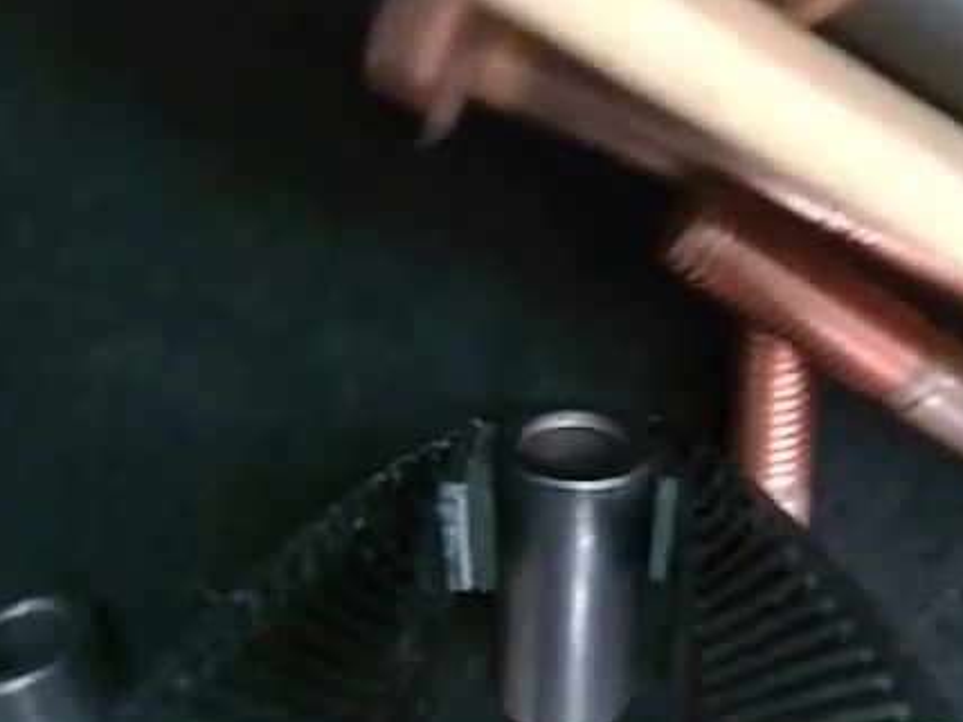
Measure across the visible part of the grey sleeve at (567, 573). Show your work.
Actual size ≈ 1.7 cm
Endpoints: (498, 573), (646, 573)
Size in the image = 646 - 498 = 148 px
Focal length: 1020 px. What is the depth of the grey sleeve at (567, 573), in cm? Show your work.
Distance from the camera = focal length × actual size / size in the image = 1020 × 1.7 / 148 = 11.7 cm
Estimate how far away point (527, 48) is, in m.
0.095
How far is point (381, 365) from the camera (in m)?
0.123
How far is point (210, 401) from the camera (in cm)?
12.7
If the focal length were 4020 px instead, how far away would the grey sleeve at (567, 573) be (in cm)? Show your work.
Distance from the camera = focal length × actual size / size in the image = 4020 × 1.7 / 148 = 46.2 cm
